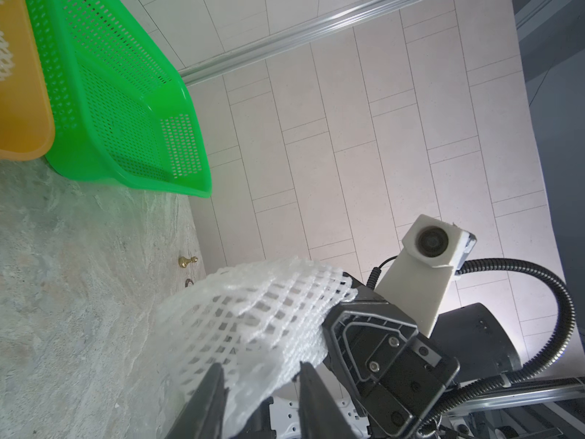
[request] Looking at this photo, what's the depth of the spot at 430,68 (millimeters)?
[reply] 676 mm or so.
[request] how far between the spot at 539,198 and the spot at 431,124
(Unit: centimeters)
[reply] I'd say 30.3 cm.
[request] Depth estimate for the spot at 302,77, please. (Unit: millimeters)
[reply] 687 mm or so.
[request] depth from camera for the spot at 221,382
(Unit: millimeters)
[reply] It's 78 mm away.
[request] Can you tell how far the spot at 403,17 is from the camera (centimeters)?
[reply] Approximately 67.2 cm.
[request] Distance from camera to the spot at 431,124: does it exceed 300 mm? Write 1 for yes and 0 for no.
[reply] 1
